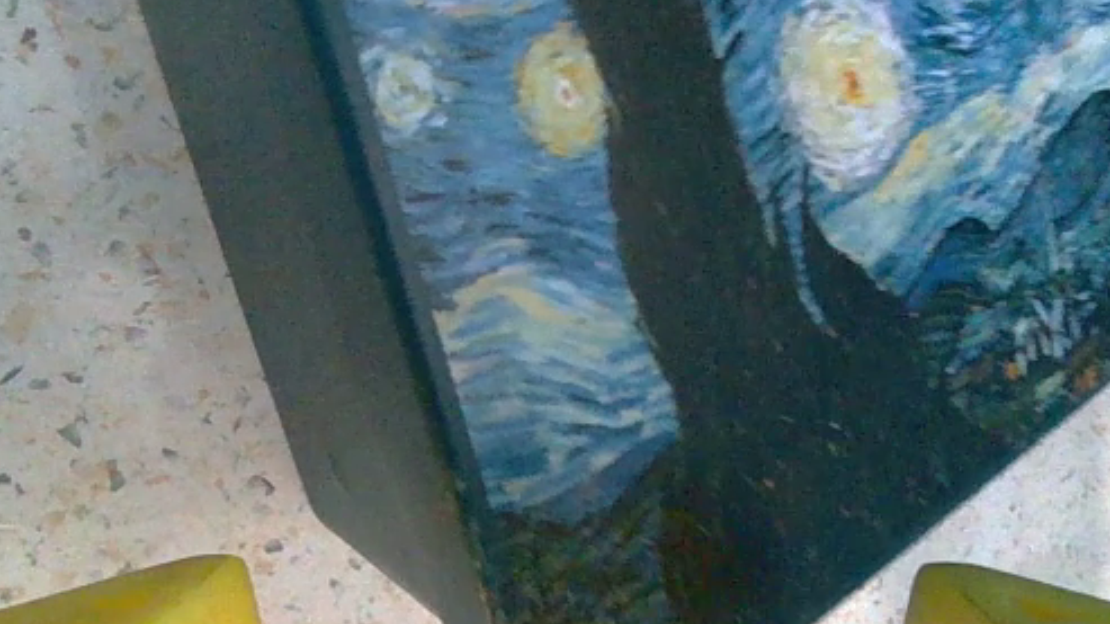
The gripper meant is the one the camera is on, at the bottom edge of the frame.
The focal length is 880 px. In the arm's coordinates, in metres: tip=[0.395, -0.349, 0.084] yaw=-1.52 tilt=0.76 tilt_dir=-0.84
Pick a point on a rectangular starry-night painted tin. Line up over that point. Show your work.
Rectangular starry-night painted tin: pixel (714, 136)
Spot straight below the gripper: (579, 604)
Offset right in the picture ≈ 0.012 m
Offset up in the picture ≈ 0.049 m
Picture right, in the arm's axes = (cos(yaw), sin(yaw)) = (cos(-1.52), sin(-1.52)) = (0.051, -0.999)
Picture up, in the arm's axes = (-sin(yaw), cos(yaw)) = (0.999, 0.051)
Move = offset right * picture right + offset up * picture up = 0.012 * (0.051, -0.999) + 0.049 * (0.999, 0.051) = (0.050, -0.009) m
New position = tip + move = (0.395, -0.349) + (0.050, -0.009) = (0.445, -0.358) m
Distance to move = sqrt(0.050^2 + (-0.009)^2) = 0.051 m
Lined up already (within 0.02 m)? 0.051 >= 0.02, so no
